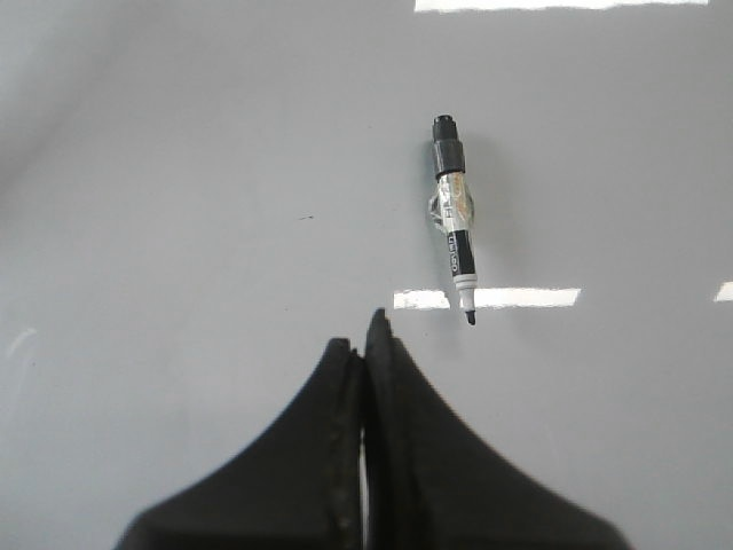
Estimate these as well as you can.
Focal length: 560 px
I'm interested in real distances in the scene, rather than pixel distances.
How long would a straight line from the spot at pixel (x=39, y=254) to the spot at pixel (x=118, y=321) be?
=> about 6.9 cm
Guess how far the spot at pixel (x=682, y=435) is from the lens.
=> about 35.8 cm
Determine whether the spot at pixel (x=112, y=94) is located at a distance greater than 16 cm from the camera. Yes or no?
=> yes
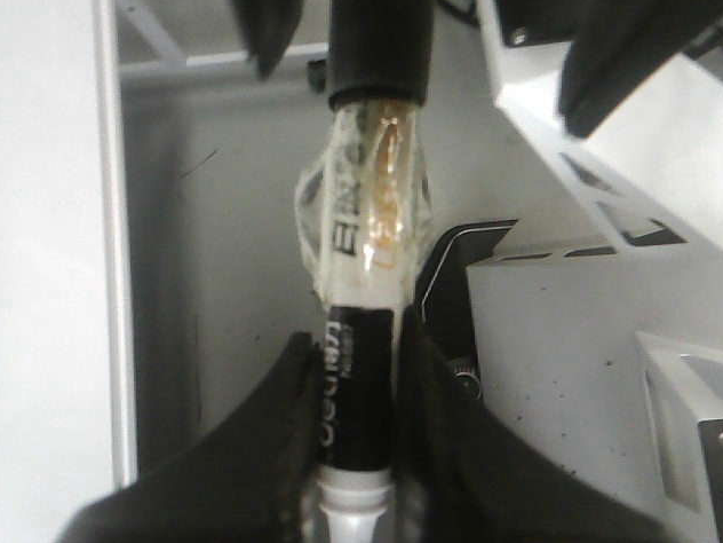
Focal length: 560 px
How long would a straight line from the spot at pixel (x=537, y=361) to the spot at pixel (x=16, y=366) be?
=> about 54.2 cm
Guess how far the spot at pixel (x=431, y=110) is from the lens.
=> about 112.8 cm
Determine whether the spot at pixel (x=41, y=525) is located at a distance greater than 16 cm from the camera. Yes or no?
=> yes
